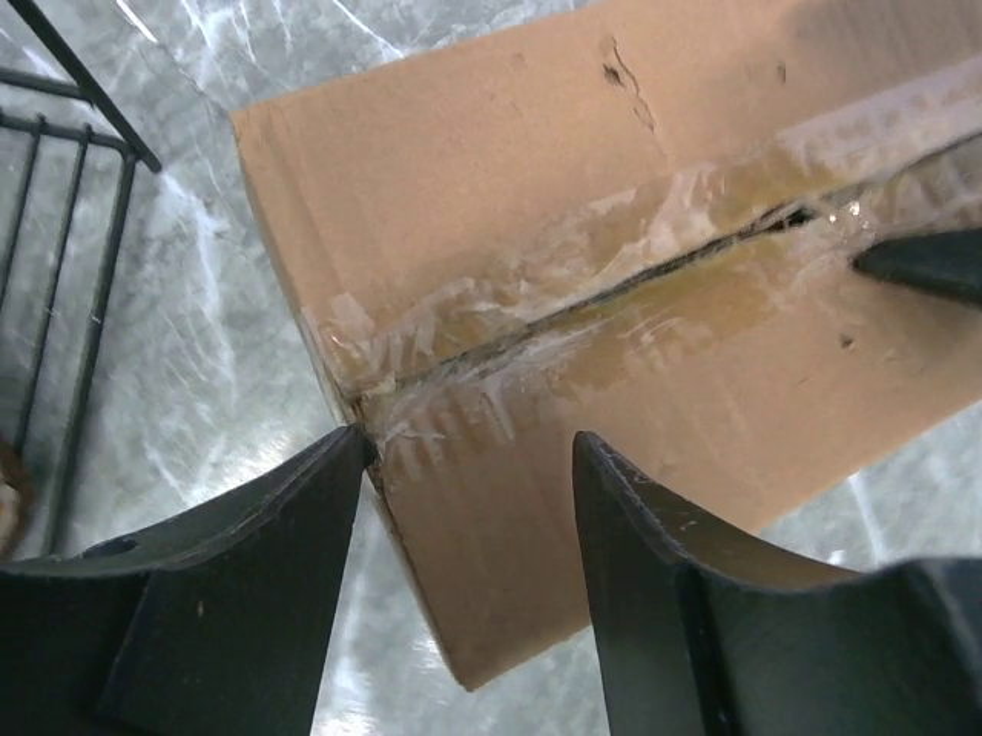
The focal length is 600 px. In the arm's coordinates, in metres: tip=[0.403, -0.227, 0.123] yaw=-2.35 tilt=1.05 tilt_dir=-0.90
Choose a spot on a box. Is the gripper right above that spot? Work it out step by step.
Box: at (485, 210)
Going straight down, the gripper lands at: (461, 443)
Offset right in the picture: about 0.005 m
Offset up in the picture: about 0.062 m
Picture right, in the arm's axes = (cos(yaw), sin(yaw)) = (cos(-2.35), sin(-2.35)) = (-0.703, -0.711)
Picture up, in the arm's axes = (-sin(yaw), cos(yaw)) = (0.711, -0.703)
Move = offset right * picture right + offset up * picture up = 0.005 * (-0.703, -0.711) + 0.062 * (0.711, -0.703) = (0.041, -0.047) m
New position = tip + move = (0.403, -0.227) + (0.041, -0.047) = (0.444, -0.274) m
Distance to move = sqrt(0.041^2 + (-0.047)^2) = 0.062 m
Lined up (within 0.02 m)? 0.062 >= 0.02, so no
